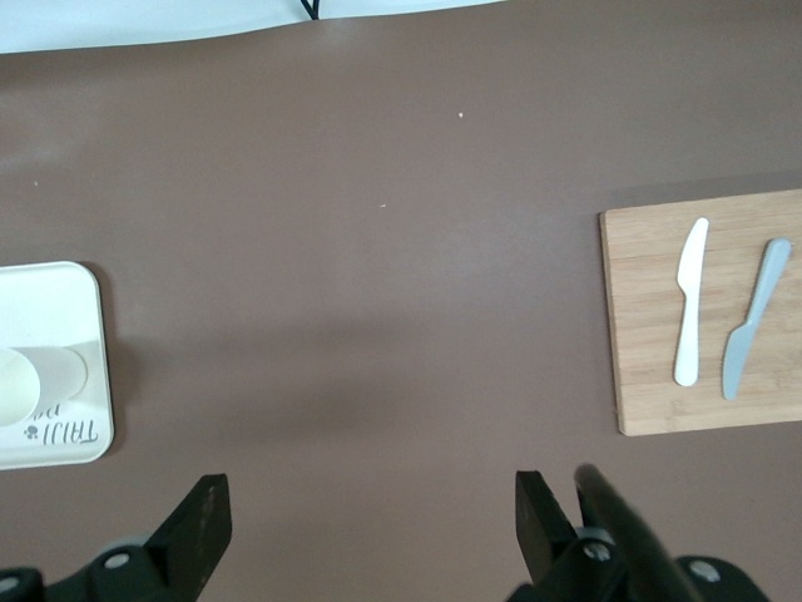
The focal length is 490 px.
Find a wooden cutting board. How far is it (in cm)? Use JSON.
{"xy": [642, 237], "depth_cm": 50.4}
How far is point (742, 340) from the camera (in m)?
0.502
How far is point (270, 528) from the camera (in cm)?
53.8
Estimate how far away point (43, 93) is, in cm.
52.7
